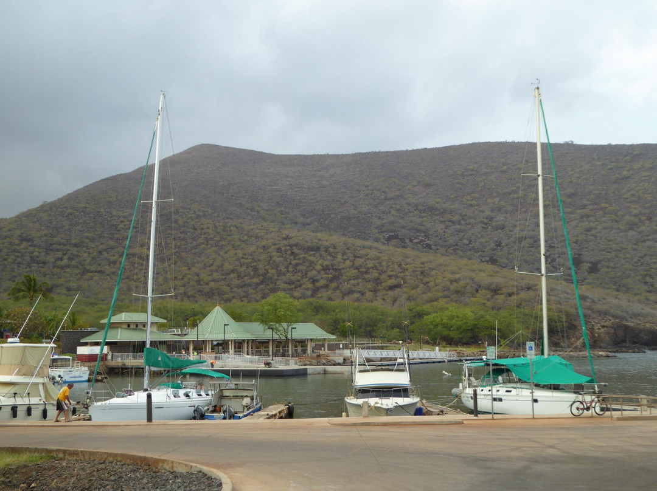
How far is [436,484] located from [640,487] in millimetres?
3605

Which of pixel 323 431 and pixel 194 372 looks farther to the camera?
pixel 194 372

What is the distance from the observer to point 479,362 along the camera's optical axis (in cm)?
3525

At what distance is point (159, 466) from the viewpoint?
1350 cm

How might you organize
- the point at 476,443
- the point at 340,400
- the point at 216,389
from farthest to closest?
the point at 340,400, the point at 216,389, the point at 476,443

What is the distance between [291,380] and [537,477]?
46434 mm

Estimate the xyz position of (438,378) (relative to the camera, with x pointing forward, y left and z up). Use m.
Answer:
(53.97, -10.11, -12.23)

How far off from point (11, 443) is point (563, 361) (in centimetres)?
2324

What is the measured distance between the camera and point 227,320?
74.2 metres

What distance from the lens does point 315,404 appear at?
3709 centimetres

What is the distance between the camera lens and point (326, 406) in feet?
118

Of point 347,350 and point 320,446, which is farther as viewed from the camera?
point 347,350

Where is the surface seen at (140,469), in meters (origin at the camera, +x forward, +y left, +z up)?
(13.55, 4.33, -5.15)

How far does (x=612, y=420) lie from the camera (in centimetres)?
1911

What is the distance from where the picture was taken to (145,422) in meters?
21.5

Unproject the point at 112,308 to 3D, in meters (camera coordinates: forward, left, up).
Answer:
(27.72, 10.17, -2.96)

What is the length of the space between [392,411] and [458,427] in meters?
7.08

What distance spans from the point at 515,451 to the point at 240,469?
648cm

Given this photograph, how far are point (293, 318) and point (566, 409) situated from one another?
5329 cm

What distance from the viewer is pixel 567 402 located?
24.5 m

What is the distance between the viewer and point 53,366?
5766 centimetres

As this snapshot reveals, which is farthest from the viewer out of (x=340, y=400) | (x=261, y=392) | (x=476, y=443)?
(x=261, y=392)

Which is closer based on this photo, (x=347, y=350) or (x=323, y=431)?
(x=323, y=431)
